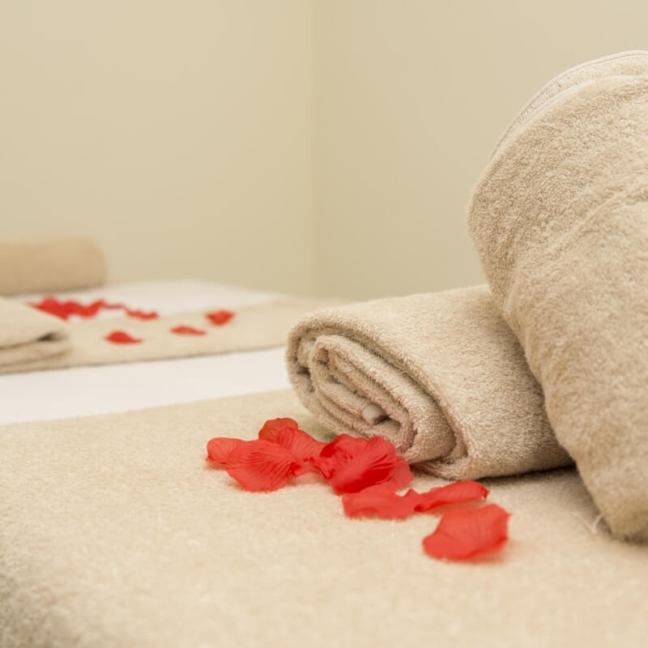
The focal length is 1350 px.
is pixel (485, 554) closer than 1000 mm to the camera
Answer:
yes
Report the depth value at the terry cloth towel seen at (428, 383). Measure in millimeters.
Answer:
774 mm
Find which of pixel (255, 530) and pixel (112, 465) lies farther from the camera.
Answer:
pixel (112, 465)
